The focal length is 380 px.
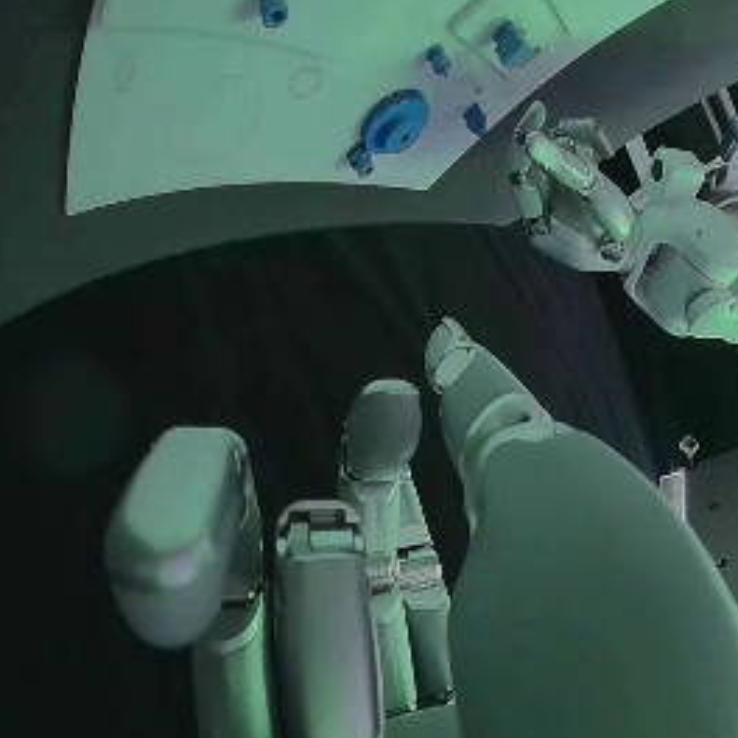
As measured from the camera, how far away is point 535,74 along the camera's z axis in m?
0.319

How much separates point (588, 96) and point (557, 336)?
59.53 inches

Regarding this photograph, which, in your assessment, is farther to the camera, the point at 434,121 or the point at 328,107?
the point at 434,121

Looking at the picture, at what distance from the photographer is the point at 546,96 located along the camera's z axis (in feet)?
1.214

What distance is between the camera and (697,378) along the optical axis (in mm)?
1936

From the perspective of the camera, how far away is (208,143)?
0.780 feet

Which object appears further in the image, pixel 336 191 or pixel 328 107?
pixel 336 191

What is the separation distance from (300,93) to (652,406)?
2757 mm

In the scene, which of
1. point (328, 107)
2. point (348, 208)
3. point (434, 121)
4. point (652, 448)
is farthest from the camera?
point (652, 448)

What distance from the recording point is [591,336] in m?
2.026

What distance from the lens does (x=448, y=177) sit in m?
0.479

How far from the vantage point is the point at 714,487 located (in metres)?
1.690

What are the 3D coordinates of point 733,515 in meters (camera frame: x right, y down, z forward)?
(2.103, 0.587, 1.408)

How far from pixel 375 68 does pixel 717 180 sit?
1.666 meters

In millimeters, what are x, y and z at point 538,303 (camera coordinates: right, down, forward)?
(784, -277, 1682)

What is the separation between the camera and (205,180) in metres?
0.265

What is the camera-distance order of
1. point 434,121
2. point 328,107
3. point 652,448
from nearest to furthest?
point 328,107
point 434,121
point 652,448

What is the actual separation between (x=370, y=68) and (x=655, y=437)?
2.795 meters

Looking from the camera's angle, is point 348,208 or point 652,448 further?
point 652,448

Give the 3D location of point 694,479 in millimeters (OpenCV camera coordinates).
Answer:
(2219, 514, 1877)

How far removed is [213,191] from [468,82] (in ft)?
0.724

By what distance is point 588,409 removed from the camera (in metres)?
1.784

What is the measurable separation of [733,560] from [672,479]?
0.868m
